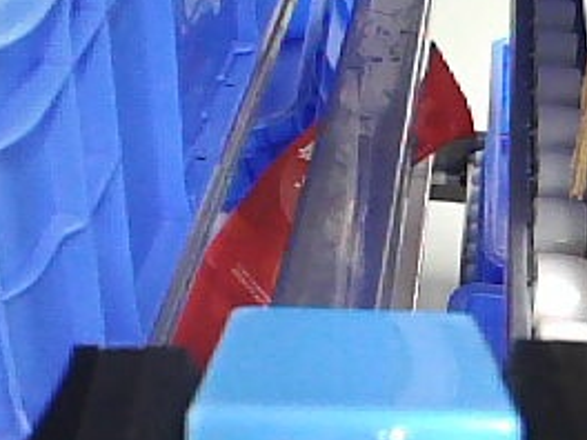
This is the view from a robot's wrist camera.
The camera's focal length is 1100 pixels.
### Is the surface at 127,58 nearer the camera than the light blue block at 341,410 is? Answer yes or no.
no

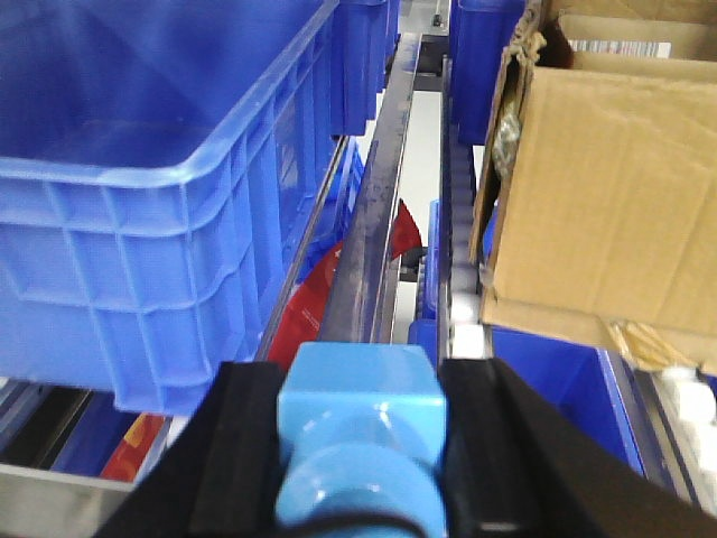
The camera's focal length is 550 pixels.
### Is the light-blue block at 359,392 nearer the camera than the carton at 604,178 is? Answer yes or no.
yes

